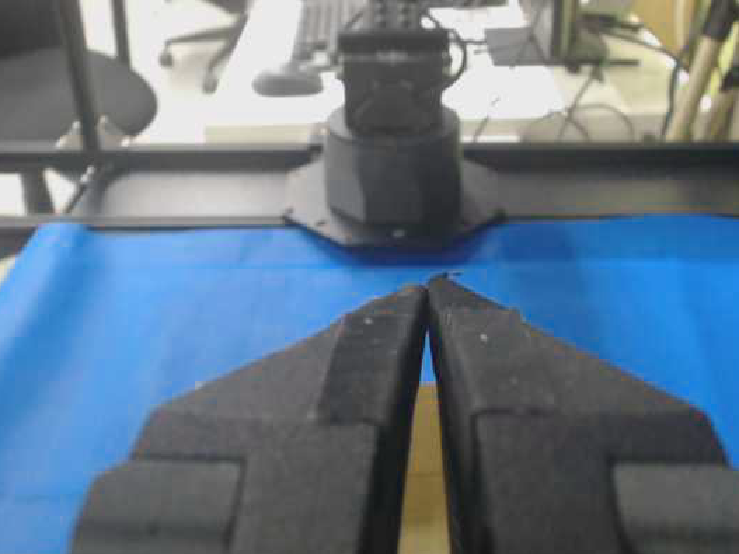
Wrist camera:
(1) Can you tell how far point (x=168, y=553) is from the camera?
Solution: 0.080 meters
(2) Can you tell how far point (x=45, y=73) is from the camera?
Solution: 1.685 meters
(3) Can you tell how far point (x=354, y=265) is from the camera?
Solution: 0.742 meters
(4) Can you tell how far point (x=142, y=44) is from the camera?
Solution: 3.525 meters
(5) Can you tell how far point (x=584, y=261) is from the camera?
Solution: 0.722 meters
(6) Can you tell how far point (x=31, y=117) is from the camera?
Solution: 1.499 meters
